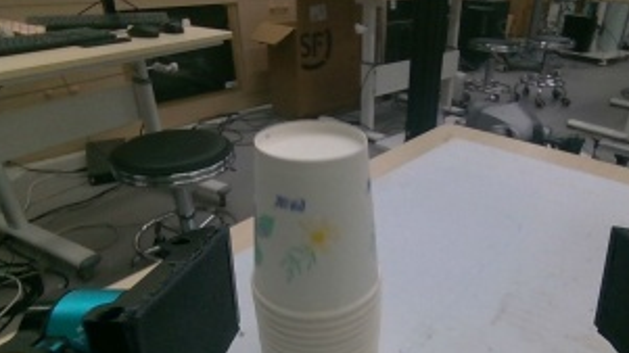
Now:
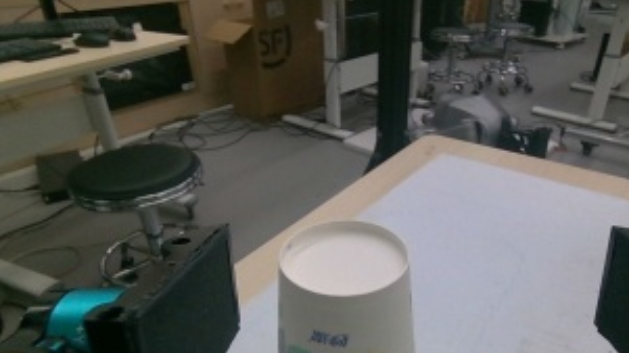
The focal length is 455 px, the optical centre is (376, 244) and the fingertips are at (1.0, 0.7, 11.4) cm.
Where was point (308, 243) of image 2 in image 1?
[284, 137]
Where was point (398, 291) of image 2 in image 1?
[352, 168]
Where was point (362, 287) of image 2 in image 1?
[319, 156]
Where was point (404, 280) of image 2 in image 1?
[359, 162]
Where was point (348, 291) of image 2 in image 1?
[306, 157]
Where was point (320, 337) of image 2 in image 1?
[282, 202]
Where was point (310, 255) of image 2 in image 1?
[283, 144]
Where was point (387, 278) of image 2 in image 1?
[343, 152]
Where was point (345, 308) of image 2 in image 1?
[303, 173]
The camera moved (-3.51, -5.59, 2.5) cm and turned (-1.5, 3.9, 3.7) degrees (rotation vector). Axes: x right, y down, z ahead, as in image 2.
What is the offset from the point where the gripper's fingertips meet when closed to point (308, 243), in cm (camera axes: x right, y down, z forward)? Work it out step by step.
Same point in image 1: (284, 137)
Lens distortion: small
With the camera's turn undone = (284, 137) rotated by (1.5, -3.9, -3.7) degrees = (243, 130)
Parallax in y = 130 - 243 = -113 px
Pixels from centre = 130 - 244 = -114 px
Depth = (focal length × move down - pixels from centre × move ahead) / parallax = (455 × (-5.59) - (-114) × 2.5) / (-113) = (-2543.45 - (-285)) / (-113) = -2258.45 / (-113) = 20.0 cm
Right of the camera = (x - centre x) × depth / focal length = (308 - 376) × 20.0 / 455 = -3.0 cm
Down from the camera = (y - centre y) × depth / focal length = (243 - 244) × 20.0 / 455 = 0.0 cm
Offset = (right, down, depth) - fingertips = (-3.0, 0.0, 20.0) - (1.0, 0.7, 11.4) = (-4.0, -0.7, 8.6) cm
If I closed now, would that point be between the fingertips? no
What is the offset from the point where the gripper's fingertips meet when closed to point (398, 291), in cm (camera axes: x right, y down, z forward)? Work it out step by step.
Same point in image 1: (352, 168)
Lens distortion: small
With the camera's turn undone = (352, 168) rotated by (1.5, -3.9, -3.7) degrees = (315, 158)
Parallax in y = 158 - 291 = -133 px
Pixels from centre = 158 - 244 = -86 px
Depth = (focal length × move down - pixels from centre × move ahead) / parallax = (455 × (-5.59) - (-86) × 2.5) / (-133) = (-2543.45 - (-215)) / (-133) = -2328.45 / (-133) = 17.5 cm
Right of the camera = (x - centre x) × depth / focal length = (398 - 376) × 17.5 / 455 = 0.8 cm
Down from the camera = (y - centre y) × depth / focal length = (291 - 244) × 17.5 / 455 = 1.8 cm
Offset = (right, down, depth) - fingertips = (0.8, 1.8, 17.5) - (1.0, 0.7, 11.4) = (-0.2, 1.1, 6.1) cm
If I closed now, would that point be between the fingertips? no
